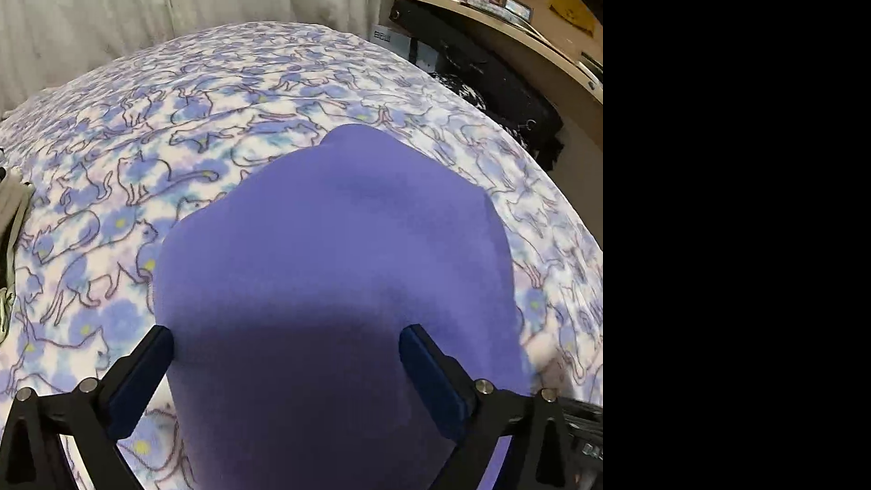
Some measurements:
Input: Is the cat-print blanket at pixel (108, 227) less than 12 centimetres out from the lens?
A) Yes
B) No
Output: B
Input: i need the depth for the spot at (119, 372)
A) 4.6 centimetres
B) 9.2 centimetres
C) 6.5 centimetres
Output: C
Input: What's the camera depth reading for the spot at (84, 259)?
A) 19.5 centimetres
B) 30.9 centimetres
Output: A
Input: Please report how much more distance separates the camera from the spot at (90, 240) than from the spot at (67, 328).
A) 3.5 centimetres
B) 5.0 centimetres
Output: B
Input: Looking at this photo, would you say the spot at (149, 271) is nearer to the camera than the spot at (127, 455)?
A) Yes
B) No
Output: B
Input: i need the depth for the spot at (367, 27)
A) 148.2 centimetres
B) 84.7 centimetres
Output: B
